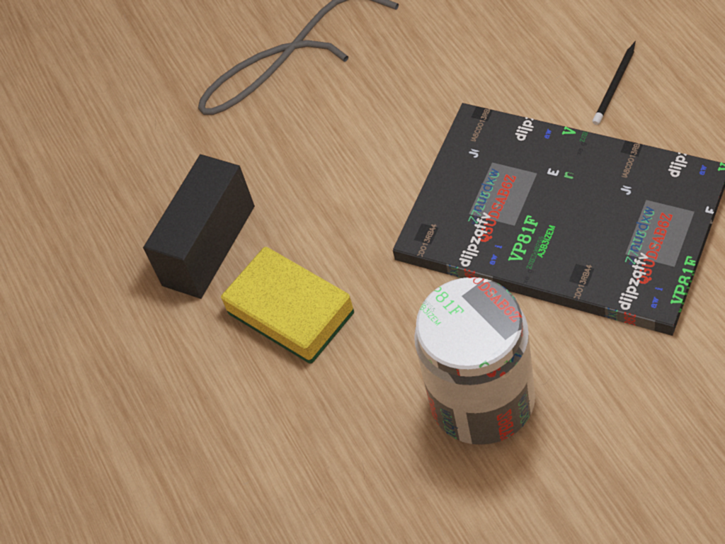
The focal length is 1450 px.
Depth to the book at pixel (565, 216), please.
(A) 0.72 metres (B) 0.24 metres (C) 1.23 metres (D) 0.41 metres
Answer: C
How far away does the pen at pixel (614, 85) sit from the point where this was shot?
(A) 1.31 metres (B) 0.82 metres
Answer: A
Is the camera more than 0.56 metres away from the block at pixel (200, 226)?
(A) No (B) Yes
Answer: B
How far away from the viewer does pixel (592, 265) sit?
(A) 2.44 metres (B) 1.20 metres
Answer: B
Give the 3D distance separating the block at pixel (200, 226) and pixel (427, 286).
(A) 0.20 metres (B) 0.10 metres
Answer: A
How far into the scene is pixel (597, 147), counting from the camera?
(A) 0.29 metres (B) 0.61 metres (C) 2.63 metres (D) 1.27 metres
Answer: D
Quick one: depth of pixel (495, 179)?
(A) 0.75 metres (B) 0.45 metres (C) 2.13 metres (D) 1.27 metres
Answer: D
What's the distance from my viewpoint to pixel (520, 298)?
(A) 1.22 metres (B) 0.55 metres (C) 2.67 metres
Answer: A
